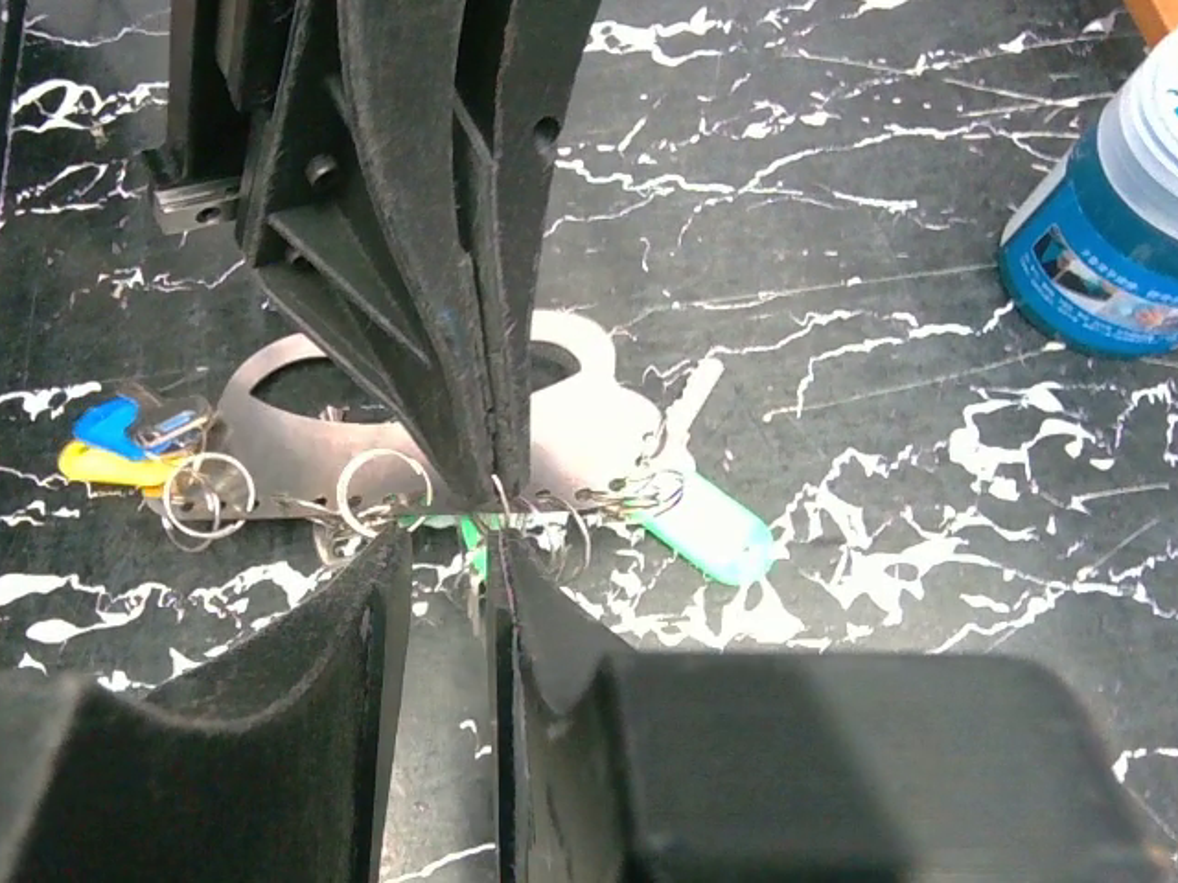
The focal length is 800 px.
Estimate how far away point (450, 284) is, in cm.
15.4
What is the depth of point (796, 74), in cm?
29.5
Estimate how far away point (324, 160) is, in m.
0.159
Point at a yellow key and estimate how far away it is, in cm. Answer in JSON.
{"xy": [96, 468], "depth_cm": 23.5}
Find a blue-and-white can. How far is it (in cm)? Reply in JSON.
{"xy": [1131, 249], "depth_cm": 21.0}
